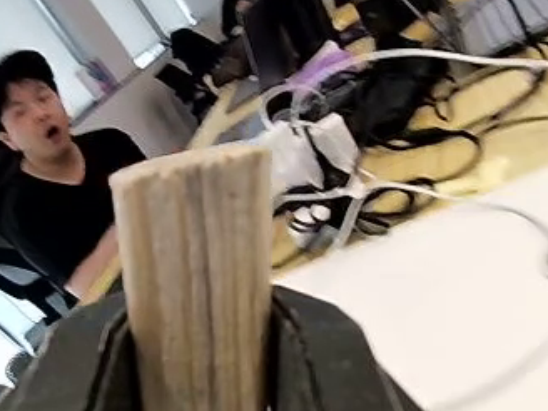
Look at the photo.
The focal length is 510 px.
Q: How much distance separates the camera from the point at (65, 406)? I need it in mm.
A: Maybe 58 millimeters.
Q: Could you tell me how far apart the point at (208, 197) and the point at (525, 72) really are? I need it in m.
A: I get 0.654 meters.
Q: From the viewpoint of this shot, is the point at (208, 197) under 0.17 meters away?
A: yep
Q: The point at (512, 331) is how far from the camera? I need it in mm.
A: 337 millimeters, roughly.
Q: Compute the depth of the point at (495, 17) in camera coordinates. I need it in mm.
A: Roughly 823 millimeters from the viewpoint.
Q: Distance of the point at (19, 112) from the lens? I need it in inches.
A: Depth: 42.7 inches.
